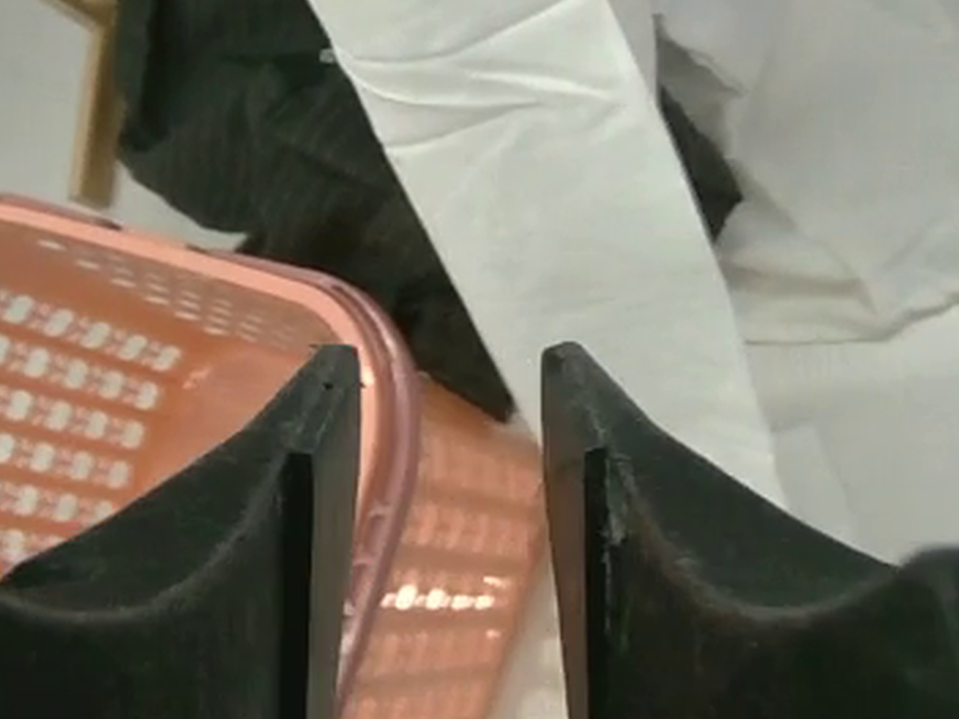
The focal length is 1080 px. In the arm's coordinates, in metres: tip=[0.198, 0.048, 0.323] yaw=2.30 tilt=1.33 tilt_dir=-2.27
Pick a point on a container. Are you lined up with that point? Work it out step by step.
Container: at (47, 359)
Where the gripper would land if it went straight down: (887, 570)
Gap right in the image ≈ -0.355 m
Gap up in the image ≈ 0.111 m
Image right, in the arm's axes = (cos(yaw), sin(yaw)) = (cos(2.30), sin(2.30)) = (-0.666, 0.746)
Image up, in the arm's axes = (-sin(yaw), cos(yaw)) = (-0.746, -0.666)
Move = gap right * image right + gap up * image up = -0.355 * (-0.666, 0.746) + 0.111 * (-0.746, -0.666) = (0.154, -0.339) m
Target = tip + move = (0.198, 0.048) + (0.154, -0.339) = (0.352, -0.291) m
Distance to move = sqrt(0.154^2 + (-0.339)^2) = 0.372 m
Lined up (within 0.02 m)? 0.372 >= 0.02, so no
